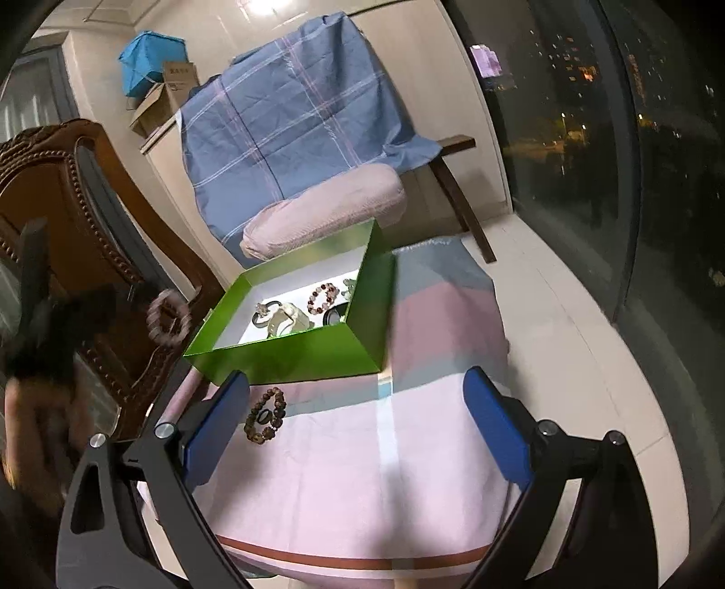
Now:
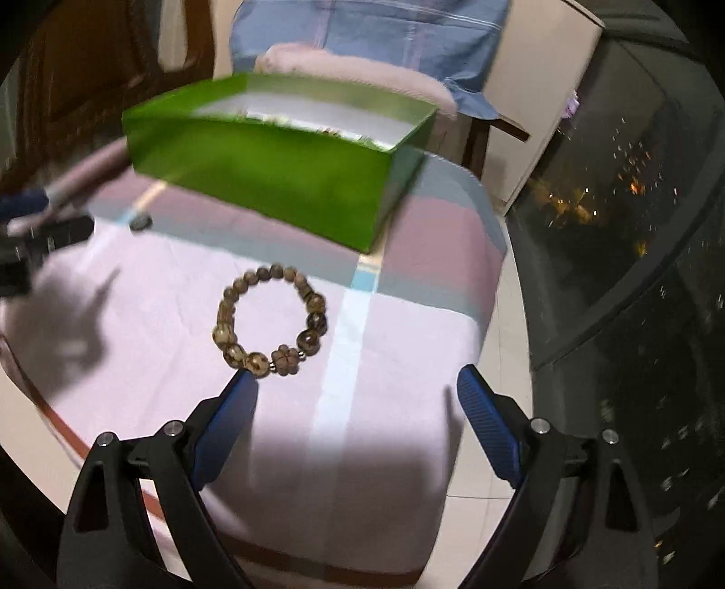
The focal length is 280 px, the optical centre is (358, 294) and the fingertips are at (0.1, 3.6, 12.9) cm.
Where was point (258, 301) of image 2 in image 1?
[329, 432]
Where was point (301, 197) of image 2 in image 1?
[324, 363]
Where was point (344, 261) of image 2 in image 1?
[369, 385]
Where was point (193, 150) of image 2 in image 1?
[243, 359]
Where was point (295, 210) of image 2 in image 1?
[326, 370]
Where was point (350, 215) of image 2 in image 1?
[354, 359]
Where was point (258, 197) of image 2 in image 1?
[303, 371]
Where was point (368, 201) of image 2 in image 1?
[356, 347]
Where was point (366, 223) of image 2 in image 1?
[364, 357]
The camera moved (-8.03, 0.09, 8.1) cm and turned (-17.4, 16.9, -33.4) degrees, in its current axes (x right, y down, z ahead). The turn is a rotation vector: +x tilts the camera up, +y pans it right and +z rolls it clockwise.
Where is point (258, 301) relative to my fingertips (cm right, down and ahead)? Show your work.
Match in image 1: (329, 432)
Lens distortion: too large to triangulate
Depth ≈ 14.8 cm
Right of the camera ≈ -5.6 cm
Down from the camera ≈ 0.4 cm
Offset = (right, down, depth) − fingertips = (-5.6, 0.4, 14.8) − (0.1, 3.6, 12.9) = (-5.7, -3.2, 1.9) cm
Is that point where the fingertips would close? no
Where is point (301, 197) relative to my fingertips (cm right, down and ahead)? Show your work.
Match in image 1: (324, 363)
Lens distortion: small
With the camera's turn undone = (324, 363) rotated by (17.4, -16.9, 33.4) degrees = (229, 226)
Disparity in x = 229 − 301 = -72 px
Pixels from centre = 229 − 358 = -129 px
Depth = (focal length × move right − pixels from centre × move ahead) / disparity = (280 × (-8.03) − (-129) × 8.1) / (-72) = (-2248.4 − (-1044.9)) / (-72) = -1203.5 / (-72) = 16.7 cm
Right of the camera ≈ -3.6 cm
Down from the camera ≈ -6.2 cm
Offset = (right, down, depth) − fingertips = (-3.6, -6.2, 16.7) − (0.1, 3.6, 12.9) = (-3.7, -9.8, 3.8) cm
Is that point where the fingertips would close? no
